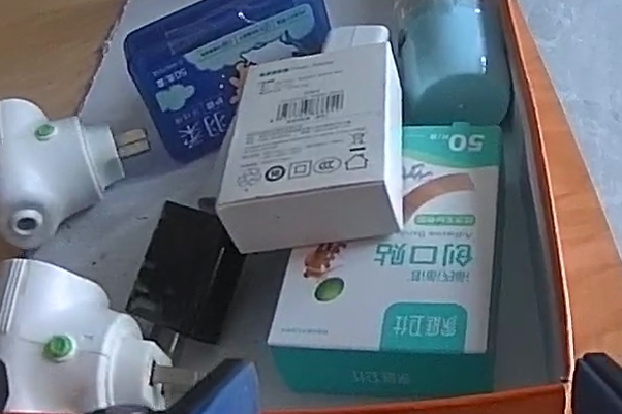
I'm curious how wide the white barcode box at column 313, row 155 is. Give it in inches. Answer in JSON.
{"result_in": 2.5}
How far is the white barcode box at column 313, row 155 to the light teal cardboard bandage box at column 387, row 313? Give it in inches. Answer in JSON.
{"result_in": 2.4}
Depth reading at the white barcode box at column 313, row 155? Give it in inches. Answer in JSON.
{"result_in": 10.4}
